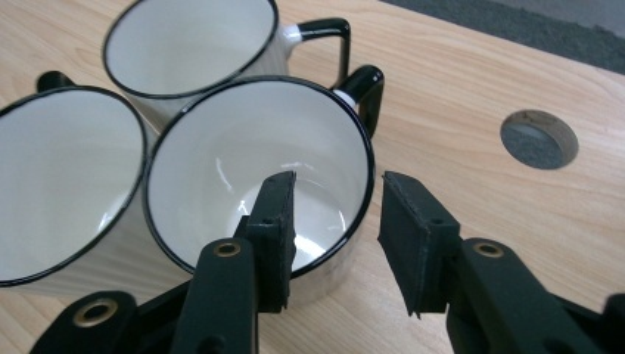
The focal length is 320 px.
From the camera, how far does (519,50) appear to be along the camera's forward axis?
0.258 metres

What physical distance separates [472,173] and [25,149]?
252 mm

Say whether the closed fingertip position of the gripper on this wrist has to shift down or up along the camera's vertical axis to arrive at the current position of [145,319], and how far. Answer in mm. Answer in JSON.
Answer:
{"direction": "down", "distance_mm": 20}

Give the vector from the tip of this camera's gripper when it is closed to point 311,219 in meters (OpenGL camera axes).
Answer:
(-0.009, -0.020, -0.091)

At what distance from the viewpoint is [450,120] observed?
0.234 metres

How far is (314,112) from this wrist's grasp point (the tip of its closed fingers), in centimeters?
4.3

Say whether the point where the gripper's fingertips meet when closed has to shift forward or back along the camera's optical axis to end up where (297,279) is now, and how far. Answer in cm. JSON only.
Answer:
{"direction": "back", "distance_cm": 1.7}

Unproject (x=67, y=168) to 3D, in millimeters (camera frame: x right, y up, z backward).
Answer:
(-129, 4, -168)

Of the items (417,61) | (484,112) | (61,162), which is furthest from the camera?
(417,61)

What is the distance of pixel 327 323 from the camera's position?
0.180 meters

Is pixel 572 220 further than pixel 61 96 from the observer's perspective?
Yes

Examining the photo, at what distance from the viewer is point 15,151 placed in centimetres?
14.8

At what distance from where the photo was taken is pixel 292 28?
0.170 meters

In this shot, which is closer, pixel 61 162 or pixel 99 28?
pixel 61 162

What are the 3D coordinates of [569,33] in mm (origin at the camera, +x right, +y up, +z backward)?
(861, 478, -1059)

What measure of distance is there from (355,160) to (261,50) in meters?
0.067

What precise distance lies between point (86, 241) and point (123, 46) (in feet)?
0.377

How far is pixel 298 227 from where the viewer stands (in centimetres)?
20.3

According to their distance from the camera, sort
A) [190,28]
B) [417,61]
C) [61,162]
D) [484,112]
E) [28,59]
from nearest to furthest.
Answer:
[61,162] < [190,28] < [484,112] < [417,61] < [28,59]

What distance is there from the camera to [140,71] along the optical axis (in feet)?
0.559

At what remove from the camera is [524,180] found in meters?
0.209

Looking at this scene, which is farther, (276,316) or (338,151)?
(276,316)

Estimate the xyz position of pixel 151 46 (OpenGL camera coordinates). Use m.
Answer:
(-0.090, 0.073, -0.178)

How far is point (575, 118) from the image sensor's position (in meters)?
0.227

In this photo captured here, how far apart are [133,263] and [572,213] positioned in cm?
24.6

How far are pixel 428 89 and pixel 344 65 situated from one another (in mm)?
89

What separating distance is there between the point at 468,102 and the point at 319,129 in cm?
15.5
